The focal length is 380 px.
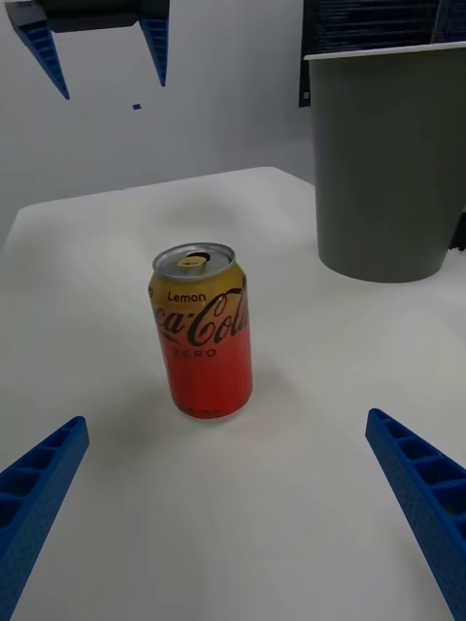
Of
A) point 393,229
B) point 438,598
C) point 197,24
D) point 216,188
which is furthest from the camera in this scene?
point 197,24

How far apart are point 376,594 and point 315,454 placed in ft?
0.283

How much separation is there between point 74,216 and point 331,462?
0.687 metres

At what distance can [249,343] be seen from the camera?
11.13 inches

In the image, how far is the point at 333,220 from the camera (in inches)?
17.92

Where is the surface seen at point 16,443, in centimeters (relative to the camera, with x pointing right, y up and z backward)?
(-15.7, -9.6, -27.9)

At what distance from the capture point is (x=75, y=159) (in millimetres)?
1581

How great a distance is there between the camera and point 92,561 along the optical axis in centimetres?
20.8

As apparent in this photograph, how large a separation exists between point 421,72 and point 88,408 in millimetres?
393

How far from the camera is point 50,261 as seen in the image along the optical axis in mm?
572

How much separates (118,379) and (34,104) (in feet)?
5.075

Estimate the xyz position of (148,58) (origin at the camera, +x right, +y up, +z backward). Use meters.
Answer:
(-0.319, 1.006, -1.487)

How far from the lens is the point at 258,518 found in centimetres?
22.6

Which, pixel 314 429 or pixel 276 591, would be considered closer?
pixel 276 591

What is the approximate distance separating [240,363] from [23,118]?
1632mm

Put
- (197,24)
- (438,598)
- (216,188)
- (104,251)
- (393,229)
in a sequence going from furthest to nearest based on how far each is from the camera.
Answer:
(197,24), (216,188), (104,251), (393,229), (438,598)

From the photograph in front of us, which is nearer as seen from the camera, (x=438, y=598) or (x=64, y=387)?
(x=438, y=598)

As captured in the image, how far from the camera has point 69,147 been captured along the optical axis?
5.089 feet

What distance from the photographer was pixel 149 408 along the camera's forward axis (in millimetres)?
304

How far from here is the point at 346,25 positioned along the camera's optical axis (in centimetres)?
130.0

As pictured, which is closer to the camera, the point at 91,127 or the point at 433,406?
the point at 433,406

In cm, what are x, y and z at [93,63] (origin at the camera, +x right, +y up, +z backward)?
(-51.8, 95.8, -144.1)

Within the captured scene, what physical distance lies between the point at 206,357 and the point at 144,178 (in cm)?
162.5
